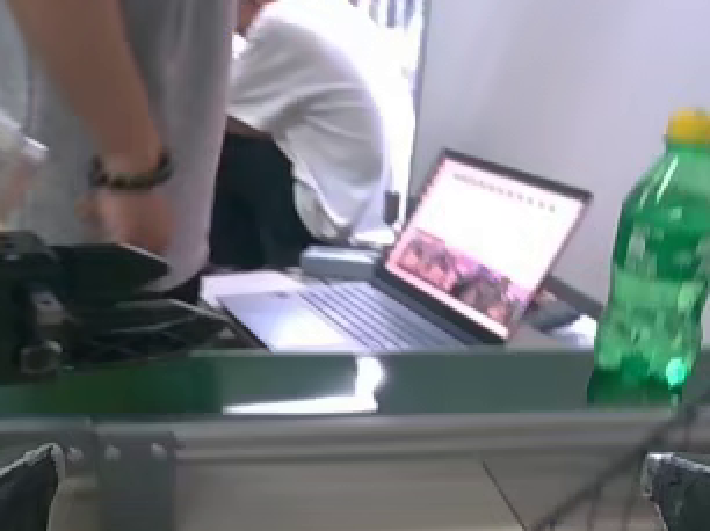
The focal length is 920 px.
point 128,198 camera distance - 0.779 meters
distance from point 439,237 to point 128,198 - 0.555 meters
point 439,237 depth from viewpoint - 1.242 meters
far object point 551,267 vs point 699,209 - point 551,267
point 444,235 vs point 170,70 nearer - point 170,70
